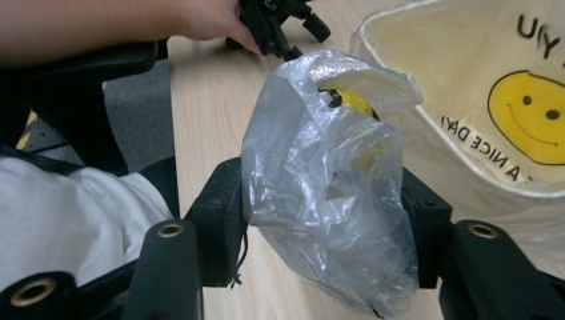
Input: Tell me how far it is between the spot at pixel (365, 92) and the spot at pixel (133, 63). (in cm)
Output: As the crow flies, the spot at pixel (365, 92) to the spot at pixel (133, 63) is 35.3 cm.
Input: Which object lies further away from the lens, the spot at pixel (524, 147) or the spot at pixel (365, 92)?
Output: Of the spot at pixel (524, 147) and the spot at pixel (365, 92), the camera is farther from the spot at pixel (524, 147).
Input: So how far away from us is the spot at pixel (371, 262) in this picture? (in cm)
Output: In camera coordinates, the spot at pixel (371, 262) has a depth of 7.4 cm.
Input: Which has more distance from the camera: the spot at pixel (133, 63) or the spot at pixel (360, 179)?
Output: Between the spot at pixel (360, 179) and the spot at pixel (133, 63), the greater distance from the camera belongs to the spot at pixel (133, 63).
